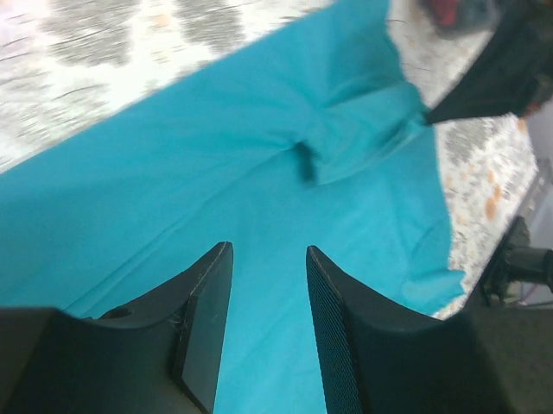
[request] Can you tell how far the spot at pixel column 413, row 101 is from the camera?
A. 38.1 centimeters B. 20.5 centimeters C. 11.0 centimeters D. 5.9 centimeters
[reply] A
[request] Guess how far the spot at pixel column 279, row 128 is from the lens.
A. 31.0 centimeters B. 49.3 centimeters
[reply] A
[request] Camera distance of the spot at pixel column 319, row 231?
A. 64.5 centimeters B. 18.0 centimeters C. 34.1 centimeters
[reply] C
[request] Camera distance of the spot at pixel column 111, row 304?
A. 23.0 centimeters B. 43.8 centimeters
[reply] A
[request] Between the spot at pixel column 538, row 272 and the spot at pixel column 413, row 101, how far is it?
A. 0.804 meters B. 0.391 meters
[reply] B
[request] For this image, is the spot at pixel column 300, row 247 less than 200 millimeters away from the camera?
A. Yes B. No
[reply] B
